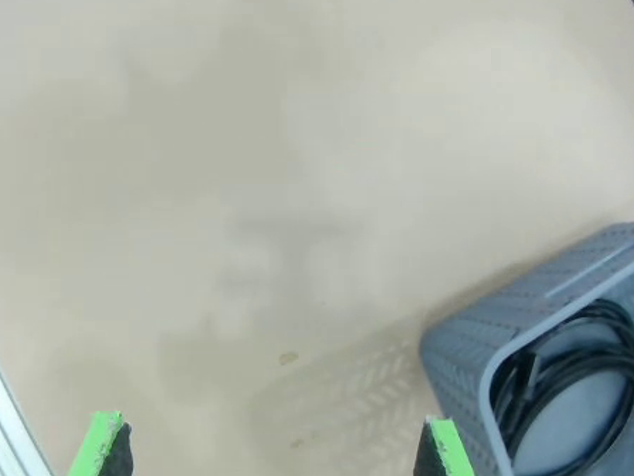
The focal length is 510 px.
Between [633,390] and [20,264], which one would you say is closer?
[20,264]

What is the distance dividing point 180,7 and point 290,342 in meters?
0.242

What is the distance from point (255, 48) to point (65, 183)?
0.157m

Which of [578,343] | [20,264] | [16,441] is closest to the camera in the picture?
[20,264]

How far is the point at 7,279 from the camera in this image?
0.309 meters

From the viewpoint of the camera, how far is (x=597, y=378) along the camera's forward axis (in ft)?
1.133

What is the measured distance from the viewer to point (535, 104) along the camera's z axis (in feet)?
1.154

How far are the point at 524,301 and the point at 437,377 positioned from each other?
71mm

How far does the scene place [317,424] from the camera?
12.86 inches

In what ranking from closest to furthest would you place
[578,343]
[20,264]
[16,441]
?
1. [20,264]
2. [578,343]
3. [16,441]

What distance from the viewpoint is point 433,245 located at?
0.339 metres

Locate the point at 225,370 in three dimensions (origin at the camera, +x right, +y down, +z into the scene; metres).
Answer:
(-0.059, 0.086, 0.322)

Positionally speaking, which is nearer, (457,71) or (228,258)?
(228,258)

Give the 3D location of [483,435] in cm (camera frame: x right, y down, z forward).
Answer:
(8.0, 9.0, 22.1)

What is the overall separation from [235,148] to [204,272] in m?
0.083

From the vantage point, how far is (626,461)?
0.348 metres

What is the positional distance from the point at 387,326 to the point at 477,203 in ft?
0.344

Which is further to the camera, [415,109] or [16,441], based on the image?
[16,441]

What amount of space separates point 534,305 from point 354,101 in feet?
0.572

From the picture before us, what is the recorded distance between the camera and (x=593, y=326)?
1.124 feet

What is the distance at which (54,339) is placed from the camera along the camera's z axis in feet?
1.022

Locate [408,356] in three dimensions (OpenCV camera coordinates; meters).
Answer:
(0.062, 0.078, 0.334)

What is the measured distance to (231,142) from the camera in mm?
328
